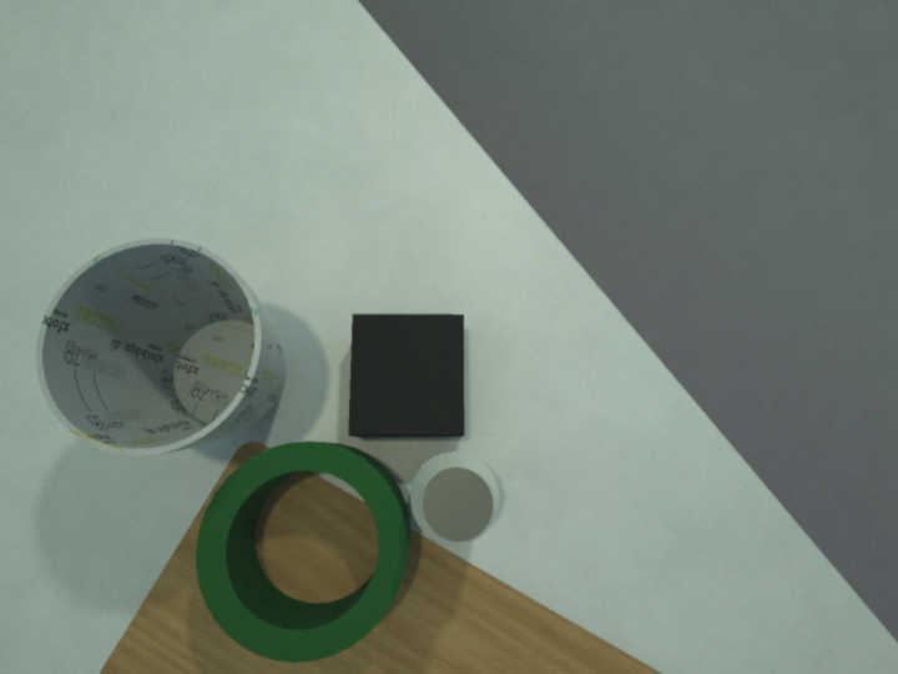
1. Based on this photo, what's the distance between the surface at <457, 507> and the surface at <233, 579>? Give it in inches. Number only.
5.1
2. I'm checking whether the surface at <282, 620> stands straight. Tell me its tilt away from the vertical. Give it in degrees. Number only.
0
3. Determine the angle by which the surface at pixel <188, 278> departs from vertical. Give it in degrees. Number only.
7
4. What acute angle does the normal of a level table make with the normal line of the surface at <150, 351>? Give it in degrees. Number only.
79
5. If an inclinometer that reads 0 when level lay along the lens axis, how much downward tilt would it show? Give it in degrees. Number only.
79
